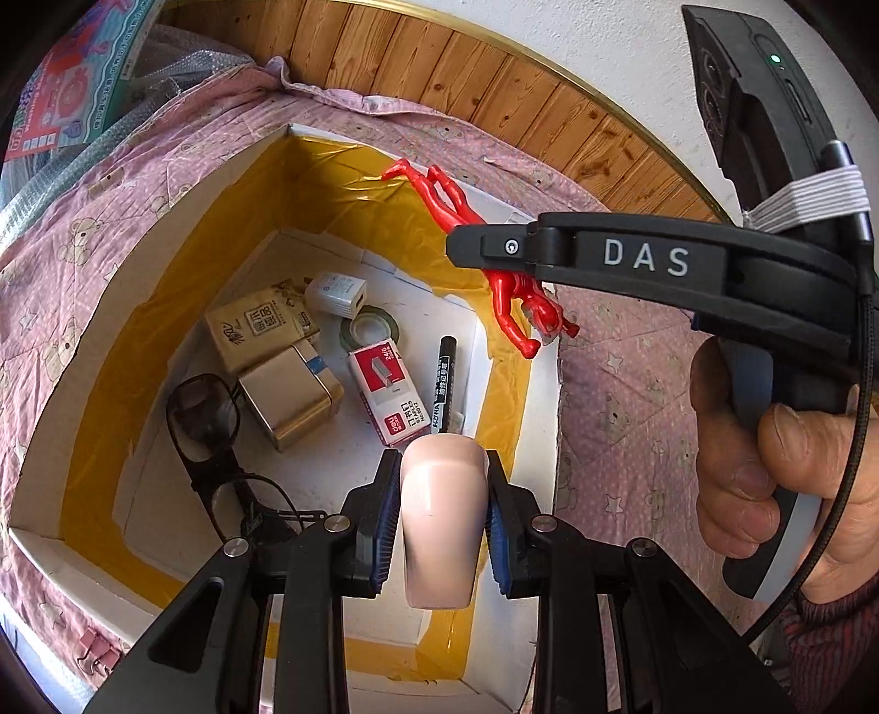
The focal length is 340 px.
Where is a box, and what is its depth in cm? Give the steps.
Position in the image: (395, 407)
Edge pixels: (364, 403), (412, 382)
Apparent size = sqrt((412 - 364)^2 + (403 - 382)^2) = 52 px
Real size: about 3.9 cm
Distance from the camera = focal length * real size / apparent size = 340 * 3.9 / 52 = 25.5 cm
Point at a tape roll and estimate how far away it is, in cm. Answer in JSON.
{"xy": [373, 323], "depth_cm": 27.3}
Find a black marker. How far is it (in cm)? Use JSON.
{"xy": [440, 420], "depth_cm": 24.3}
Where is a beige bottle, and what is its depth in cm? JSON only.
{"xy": [444, 469], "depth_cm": 8.5}
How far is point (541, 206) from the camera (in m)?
0.498
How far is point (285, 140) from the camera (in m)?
0.192
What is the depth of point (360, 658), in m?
0.132
